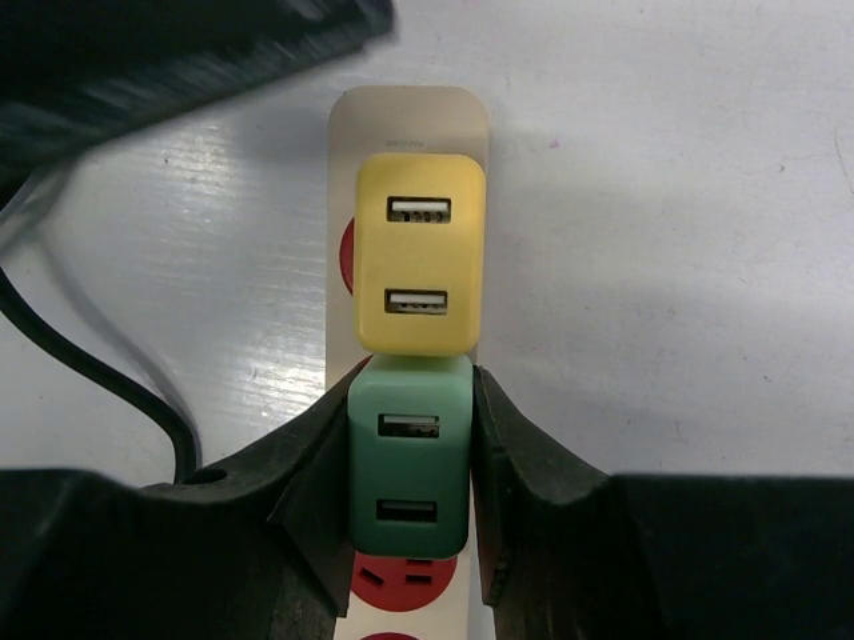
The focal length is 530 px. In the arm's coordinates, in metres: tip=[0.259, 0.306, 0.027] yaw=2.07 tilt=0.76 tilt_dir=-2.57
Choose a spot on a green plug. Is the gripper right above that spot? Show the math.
Green plug: at (408, 460)
Going straight down, the gripper lands at: (418, 382)
Gap right in the image ≈ 0.004 m
Gap up in the image ≈ -0.002 m
Image right, in the arm's axes = (cos(yaw), sin(yaw)) = (cos(2.07), sin(2.07)) = (-0.479, 0.878)
Image up, in the arm's axes = (-sin(yaw), cos(yaw)) = (-0.878, -0.479)
Move = gap right × image right + gap up × image up = 0.004 × (-0.479, 0.878) + (-0.002) × (-0.878, -0.479) = (0.000, 0.004) m
New position = tip + move = (0.259, 0.306) + (0.000, 0.004) = (0.259, 0.310) m
Distance to move = √(0.000² + 0.004²) = 0.004 m
Lined up (within 0.02 m)? 0.004 < 0.02, so yes
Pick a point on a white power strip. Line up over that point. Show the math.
White power strip: at (411, 118)
Going straight down, the gripper lands at: (418, 382)
Gap right in the image ≈ -0.003 m
Gap up in the image ≈ 0.074 m
Image right, in the arm's axes = (cos(yaw), sin(yaw)) = (cos(2.07), sin(2.07)) = (-0.479, 0.878)
Image up, in the arm's axes = (-sin(yaw), cos(yaw)) = (-0.878, -0.479)
Move = gap right × image right + gap up × image up = -0.003 × (-0.479, 0.878) + 0.074 × (-0.878, -0.479) = (-0.064, -0.038) m
New position = tip + move = (0.259, 0.306) + (-0.064, -0.038) = (0.195, 0.268) m
Distance to move = √((-0.064)² + (-0.038)²) = 0.074 m
Lined up to begin with (within 0.02 m)? 0.074 ≥ 0.02, so no
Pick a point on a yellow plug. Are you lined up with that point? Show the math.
Yellow plug: at (420, 254)
Going straight down, the gripper lands at: (418, 382)
Gap right in the image ≈ 0.007 m
Gap up in the image ≈ 0.036 m
Image right, in the arm's axes = (cos(yaw), sin(yaw)) = (cos(2.07), sin(2.07)) = (-0.479, 0.878)
Image up, in the arm's axes = (-sin(yaw), cos(yaw)) = (-0.878, -0.479)
Move = gap right × image right + gap up × image up = 0.007 × (-0.479, 0.878) + 0.036 × (-0.878, -0.479) = (-0.035, -0.011) m
New position = tip + move = (0.259, 0.306) + (-0.035, -0.011) = (0.224, 0.295) m
Distance to move = √((-0.035)² + (-0.011)²) = 0.037 m
Lined up (within 0.02 m)? 0.037 ≥ 0.02, so no
